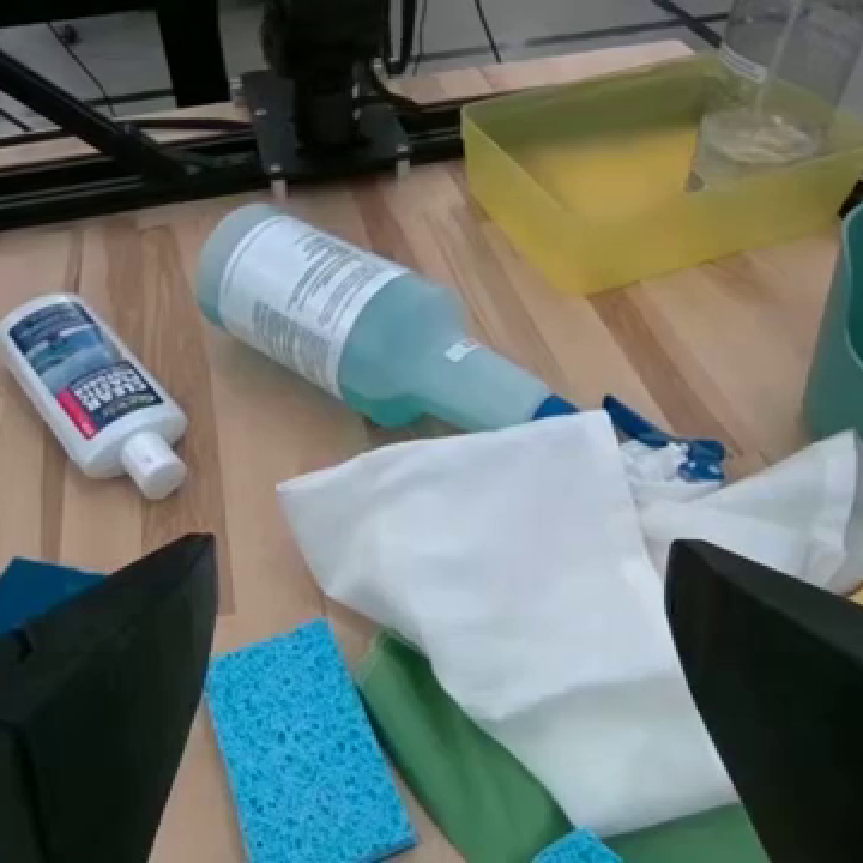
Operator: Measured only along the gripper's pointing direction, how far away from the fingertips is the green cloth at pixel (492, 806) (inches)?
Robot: About 5.8 inches.
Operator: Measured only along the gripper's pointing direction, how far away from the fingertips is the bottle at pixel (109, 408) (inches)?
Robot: About 12.8 inches.
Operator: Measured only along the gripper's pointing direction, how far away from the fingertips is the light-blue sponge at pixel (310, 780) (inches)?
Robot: About 5.9 inches.
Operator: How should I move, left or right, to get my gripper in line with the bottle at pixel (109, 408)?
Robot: Left.
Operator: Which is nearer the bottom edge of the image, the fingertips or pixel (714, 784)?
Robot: Pixel (714, 784).
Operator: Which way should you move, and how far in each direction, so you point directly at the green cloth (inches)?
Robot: Right by 1.5 inches; down by 7.8 inches.
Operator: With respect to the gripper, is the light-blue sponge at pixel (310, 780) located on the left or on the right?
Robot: Left.
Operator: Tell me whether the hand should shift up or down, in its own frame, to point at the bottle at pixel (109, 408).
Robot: Down.
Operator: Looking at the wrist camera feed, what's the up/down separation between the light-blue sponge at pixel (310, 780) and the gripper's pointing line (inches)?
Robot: Down by 7.3 inches.
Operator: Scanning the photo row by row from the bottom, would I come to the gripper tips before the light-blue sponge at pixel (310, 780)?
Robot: No.
